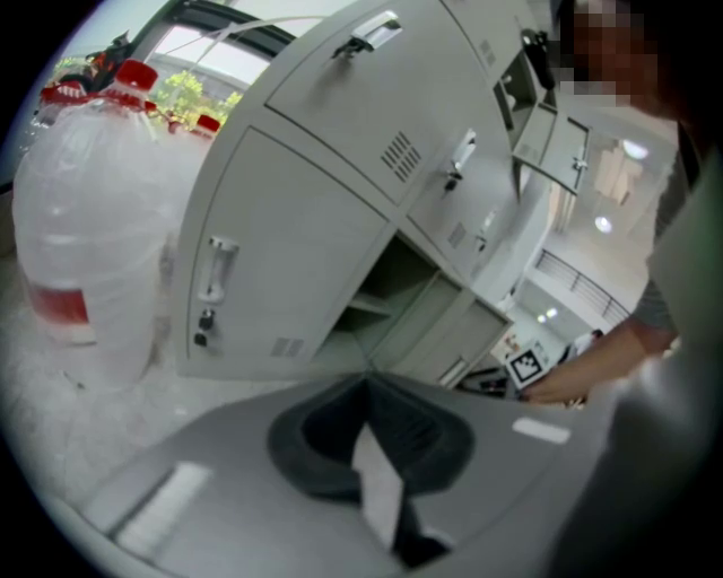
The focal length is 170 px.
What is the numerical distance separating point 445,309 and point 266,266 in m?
0.464

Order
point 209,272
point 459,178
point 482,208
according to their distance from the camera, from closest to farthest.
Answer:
point 209,272, point 459,178, point 482,208

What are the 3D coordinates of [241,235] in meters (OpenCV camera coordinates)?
(-0.168, -0.074, 0.200)

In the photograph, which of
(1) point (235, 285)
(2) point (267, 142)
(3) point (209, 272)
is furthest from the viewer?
(1) point (235, 285)

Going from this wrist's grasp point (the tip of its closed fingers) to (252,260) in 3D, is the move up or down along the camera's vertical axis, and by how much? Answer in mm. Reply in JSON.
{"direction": "up", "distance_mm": 96}

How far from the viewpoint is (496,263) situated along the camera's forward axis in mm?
654

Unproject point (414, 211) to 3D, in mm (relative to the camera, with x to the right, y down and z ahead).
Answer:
(104, -159, 323)

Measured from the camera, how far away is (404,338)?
21.53 inches

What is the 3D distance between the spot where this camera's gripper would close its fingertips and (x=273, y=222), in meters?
0.224

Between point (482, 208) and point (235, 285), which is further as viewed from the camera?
point (482, 208)

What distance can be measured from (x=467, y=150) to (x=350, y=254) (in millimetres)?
372

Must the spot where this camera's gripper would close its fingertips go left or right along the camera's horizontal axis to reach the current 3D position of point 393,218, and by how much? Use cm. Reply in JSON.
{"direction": "right", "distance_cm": 5.1}

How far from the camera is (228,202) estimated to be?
0.556ft

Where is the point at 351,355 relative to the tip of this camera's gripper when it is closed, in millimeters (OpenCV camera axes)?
(-49, 193, 499)

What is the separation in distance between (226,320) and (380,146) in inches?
15.37

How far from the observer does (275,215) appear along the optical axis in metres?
0.210

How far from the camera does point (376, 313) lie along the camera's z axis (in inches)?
25.90

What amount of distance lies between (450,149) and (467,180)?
104 millimetres

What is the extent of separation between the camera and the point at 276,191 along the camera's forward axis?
0.635ft

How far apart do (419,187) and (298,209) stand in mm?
236

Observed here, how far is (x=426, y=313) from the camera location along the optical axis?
0.511 meters

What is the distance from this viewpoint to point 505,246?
0.630 meters

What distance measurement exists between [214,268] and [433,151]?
43.4cm

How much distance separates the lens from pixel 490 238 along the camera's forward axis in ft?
1.853

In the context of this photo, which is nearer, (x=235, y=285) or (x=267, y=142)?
(x=267, y=142)

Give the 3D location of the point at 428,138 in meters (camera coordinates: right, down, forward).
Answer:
(0.124, -0.285, 0.247)
